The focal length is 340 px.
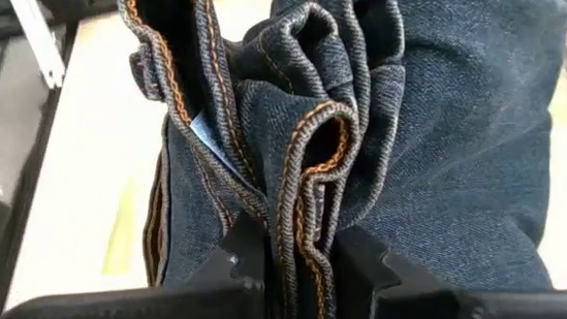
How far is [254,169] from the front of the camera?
8.7 cm

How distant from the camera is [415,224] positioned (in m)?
0.126

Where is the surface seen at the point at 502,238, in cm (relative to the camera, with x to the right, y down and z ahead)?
(9.0, 3.3, 14.0)

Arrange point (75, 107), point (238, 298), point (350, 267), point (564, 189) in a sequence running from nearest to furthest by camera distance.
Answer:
point (238, 298) < point (350, 267) < point (564, 189) < point (75, 107)

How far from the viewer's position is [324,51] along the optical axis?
0.275 feet

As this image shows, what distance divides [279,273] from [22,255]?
39.9cm

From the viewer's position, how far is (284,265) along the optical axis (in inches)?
2.98

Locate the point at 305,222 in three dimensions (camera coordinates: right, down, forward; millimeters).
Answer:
(5, 15, 78)

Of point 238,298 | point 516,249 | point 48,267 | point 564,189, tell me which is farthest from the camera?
point 48,267

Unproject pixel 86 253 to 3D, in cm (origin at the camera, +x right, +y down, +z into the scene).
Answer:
(-19.7, 9.4, 32.6)

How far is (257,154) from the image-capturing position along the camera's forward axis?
0.279ft

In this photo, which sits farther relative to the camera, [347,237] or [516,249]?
[516,249]

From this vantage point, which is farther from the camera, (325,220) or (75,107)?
(75,107)

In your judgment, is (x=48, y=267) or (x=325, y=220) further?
(x=48, y=267)

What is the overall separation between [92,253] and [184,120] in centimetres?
30.8

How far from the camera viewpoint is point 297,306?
8.0cm

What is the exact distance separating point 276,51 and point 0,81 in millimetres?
570

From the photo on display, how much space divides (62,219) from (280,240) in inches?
14.32

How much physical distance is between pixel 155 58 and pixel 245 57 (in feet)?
0.079

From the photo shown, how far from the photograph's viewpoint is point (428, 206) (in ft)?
0.424

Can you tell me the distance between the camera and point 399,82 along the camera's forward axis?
8.9 cm

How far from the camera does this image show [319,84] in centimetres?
8.1
